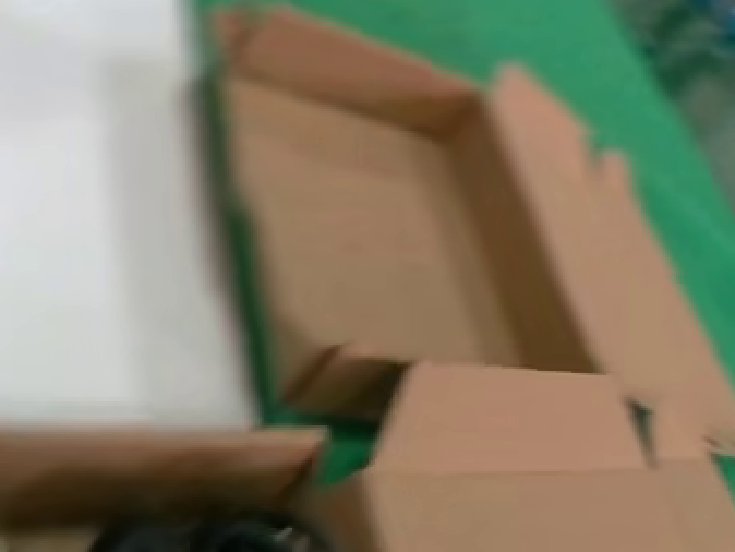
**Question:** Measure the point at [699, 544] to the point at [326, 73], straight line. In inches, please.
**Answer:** ~14.0 in

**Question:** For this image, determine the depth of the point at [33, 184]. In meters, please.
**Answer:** 0.416 m, roughly.

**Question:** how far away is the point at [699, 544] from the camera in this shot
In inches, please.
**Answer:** Close to 16.8 in.

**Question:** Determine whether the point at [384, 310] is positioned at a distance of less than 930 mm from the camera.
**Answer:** Yes.

